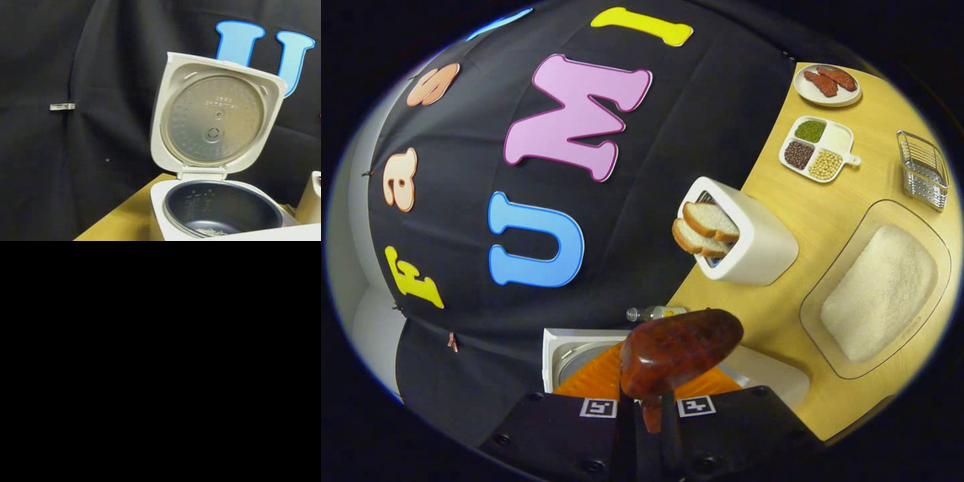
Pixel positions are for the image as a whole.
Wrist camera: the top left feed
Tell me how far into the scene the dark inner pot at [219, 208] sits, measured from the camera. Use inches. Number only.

18.5

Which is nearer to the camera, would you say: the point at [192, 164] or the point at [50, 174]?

point at [192, 164]

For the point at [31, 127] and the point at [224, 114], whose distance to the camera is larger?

point at [31, 127]

